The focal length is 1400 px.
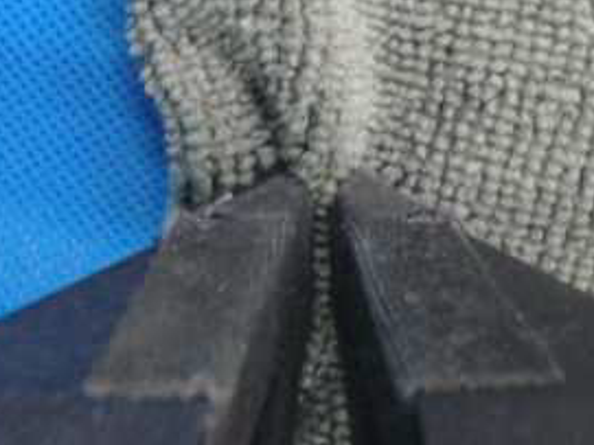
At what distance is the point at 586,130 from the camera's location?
6.03 inches

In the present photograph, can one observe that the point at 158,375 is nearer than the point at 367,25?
Yes

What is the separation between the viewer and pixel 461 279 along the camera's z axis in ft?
0.34

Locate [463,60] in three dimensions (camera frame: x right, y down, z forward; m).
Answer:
(0.018, -0.018, 0.154)

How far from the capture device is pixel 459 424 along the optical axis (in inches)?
3.11

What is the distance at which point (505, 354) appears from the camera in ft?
0.29

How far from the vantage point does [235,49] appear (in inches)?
5.81

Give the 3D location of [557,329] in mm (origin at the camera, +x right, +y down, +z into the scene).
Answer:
(17, 7, 93)

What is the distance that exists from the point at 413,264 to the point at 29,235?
0.182ft

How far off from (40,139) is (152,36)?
2.3 centimetres

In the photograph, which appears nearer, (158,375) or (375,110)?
(158,375)

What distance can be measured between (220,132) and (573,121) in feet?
0.13

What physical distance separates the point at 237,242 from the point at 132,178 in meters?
0.04

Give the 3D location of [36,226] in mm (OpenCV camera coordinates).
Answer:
(-28, 0, 149)

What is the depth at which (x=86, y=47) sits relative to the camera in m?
0.14

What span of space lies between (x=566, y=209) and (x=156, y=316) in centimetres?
7.0

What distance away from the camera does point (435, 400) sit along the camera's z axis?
8.1cm

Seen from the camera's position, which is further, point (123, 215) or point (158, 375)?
point (123, 215)

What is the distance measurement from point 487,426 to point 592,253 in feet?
0.26

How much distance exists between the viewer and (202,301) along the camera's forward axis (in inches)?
3.97

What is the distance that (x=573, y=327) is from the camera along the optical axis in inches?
3.65
